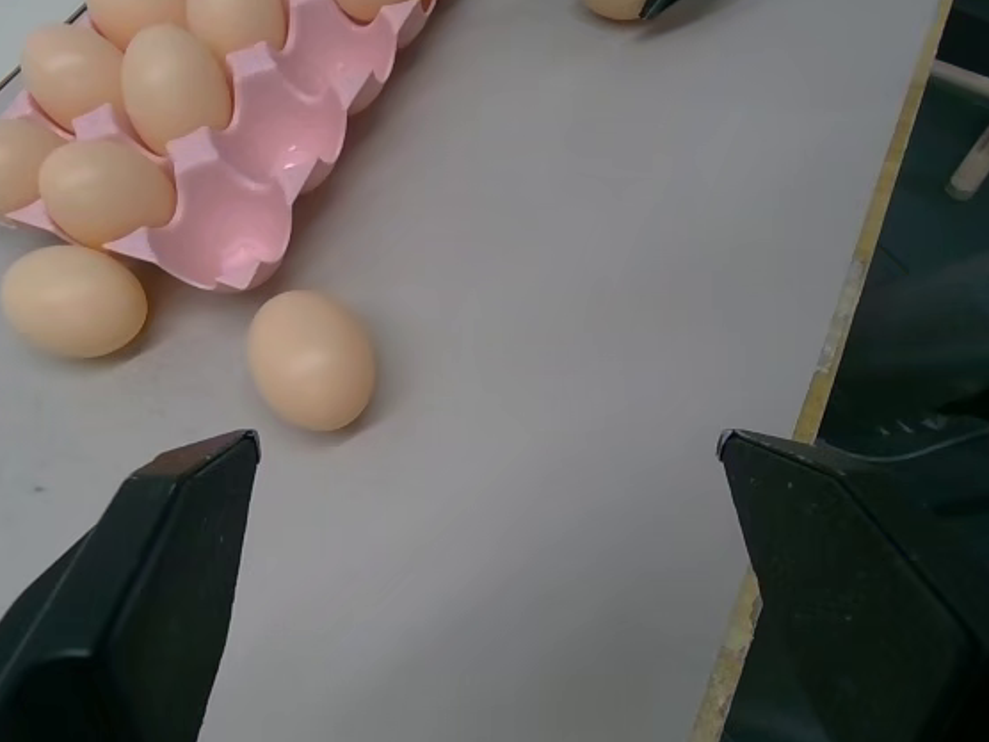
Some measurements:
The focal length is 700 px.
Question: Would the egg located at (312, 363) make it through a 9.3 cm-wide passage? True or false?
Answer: True

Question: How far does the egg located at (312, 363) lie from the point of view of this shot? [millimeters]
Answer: 208 mm

